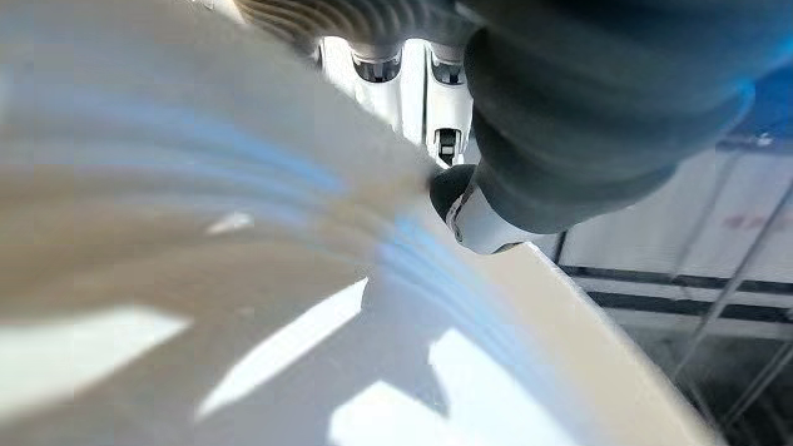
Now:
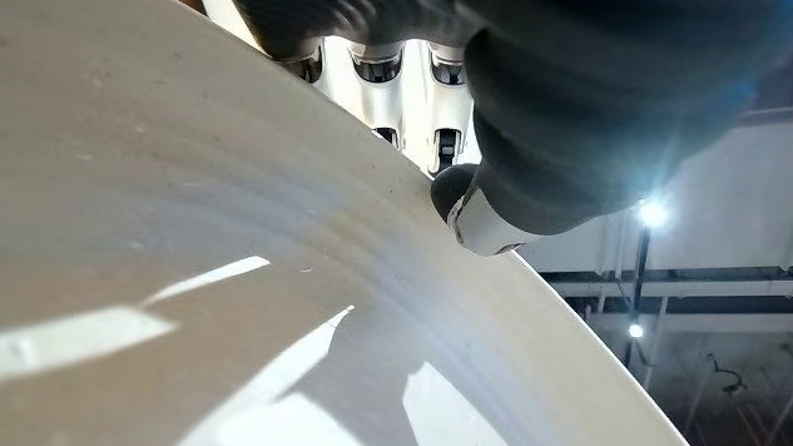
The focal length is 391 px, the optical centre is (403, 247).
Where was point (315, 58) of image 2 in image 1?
on the gripper
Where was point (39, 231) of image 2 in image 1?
out of view
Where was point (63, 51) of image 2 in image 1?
out of view
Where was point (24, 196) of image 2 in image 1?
out of view
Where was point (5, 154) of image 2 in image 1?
out of view
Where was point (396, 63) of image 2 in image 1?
on the gripper
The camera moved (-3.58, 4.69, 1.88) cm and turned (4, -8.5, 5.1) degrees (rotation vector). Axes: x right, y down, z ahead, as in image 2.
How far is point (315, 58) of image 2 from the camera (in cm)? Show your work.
Same point in image 1: it moves with the camera, so can't triangulate
Depth by eye ≈ 11.6 cm
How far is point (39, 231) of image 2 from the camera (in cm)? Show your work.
Same point in image 1: out of view, so can't triangulate
Depth by eye ≈ 9.5 cm
